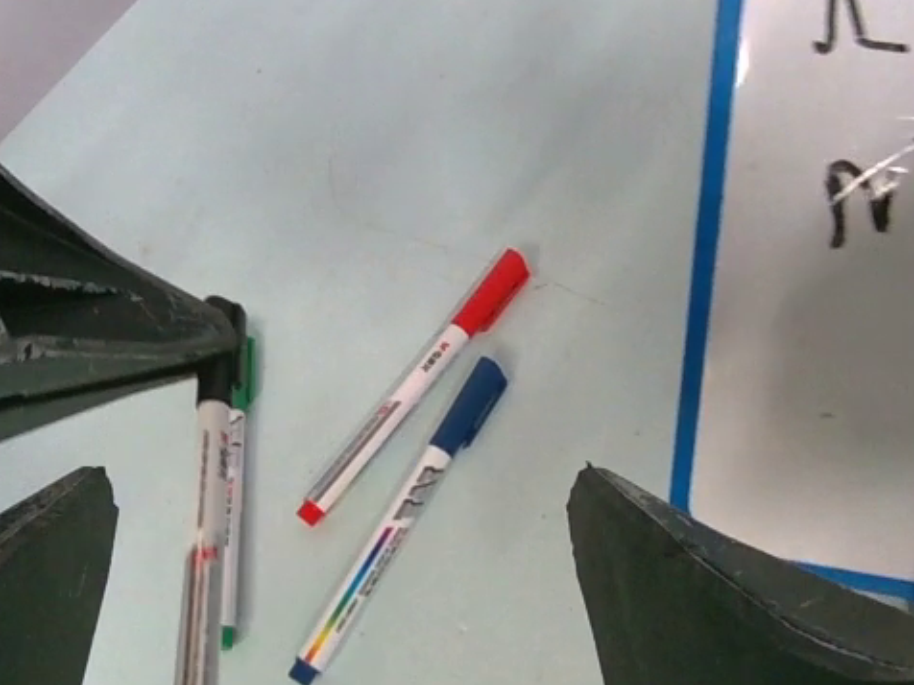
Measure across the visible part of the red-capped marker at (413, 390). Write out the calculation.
Physical size ≈ 14.0 cm
Opposite edges: (306, 522), (522, 258)
Size in pixels = √((522 - 306)² + (522 - 258)²) = 341 px
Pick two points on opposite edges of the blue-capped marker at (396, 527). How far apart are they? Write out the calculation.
Physical size ≈ 13.9 cm
Opposite edges: (301, 682), (497, 366)
Size in pixels = √((497 - 301)² + (682 - 366)²) = 372 px
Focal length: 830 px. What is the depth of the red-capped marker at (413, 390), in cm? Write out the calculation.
Distance = focal length · physical size / size in pixels = 830 · 14.0 / 341 = 34.1 cm
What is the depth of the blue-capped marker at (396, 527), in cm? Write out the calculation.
Distance = focal length · physical size / size in pixels = 830 · 13.9 / 372 = 31.0 cm
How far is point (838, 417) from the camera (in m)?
0.224
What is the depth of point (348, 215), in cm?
40.0
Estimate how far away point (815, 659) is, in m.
0.073
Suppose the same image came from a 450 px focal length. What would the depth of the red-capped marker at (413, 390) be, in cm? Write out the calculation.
Distance = focal length · physical size / size in pixels = 450 · 14.0 / 341 = 18.5 cm
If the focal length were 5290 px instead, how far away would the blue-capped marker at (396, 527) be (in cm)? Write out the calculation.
Distance = focal length · physical size / size in pixels = 5290 · 13.9 / 372 = 197.7 cm
